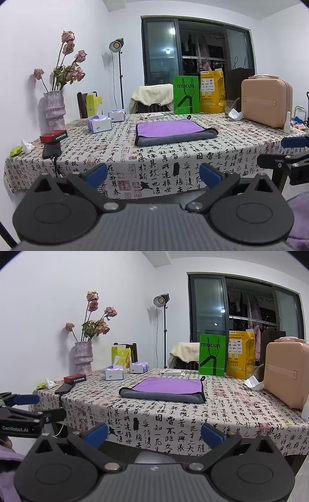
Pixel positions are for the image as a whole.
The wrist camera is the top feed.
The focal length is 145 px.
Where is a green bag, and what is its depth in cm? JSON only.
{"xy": [186, 94], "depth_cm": 96.4}
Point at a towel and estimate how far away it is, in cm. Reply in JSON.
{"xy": [170, 130], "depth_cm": 60.1}
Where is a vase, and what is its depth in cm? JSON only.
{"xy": [55, 109], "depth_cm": 64.9}
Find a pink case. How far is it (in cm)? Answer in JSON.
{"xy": [267, 101], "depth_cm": 51.5}
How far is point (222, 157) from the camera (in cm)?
37.9
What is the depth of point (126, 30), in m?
2.02
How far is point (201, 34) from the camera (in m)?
3.10
